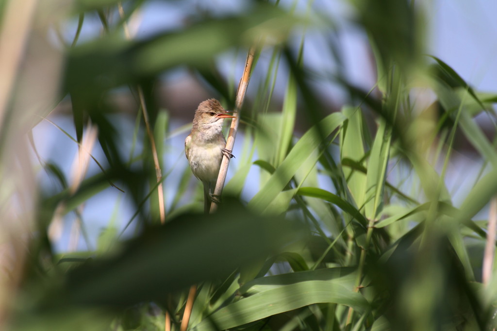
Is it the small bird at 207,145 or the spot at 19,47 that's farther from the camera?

small bird at 207,145

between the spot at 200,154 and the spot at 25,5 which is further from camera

spot at 200,154

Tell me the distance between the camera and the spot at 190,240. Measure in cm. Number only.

37

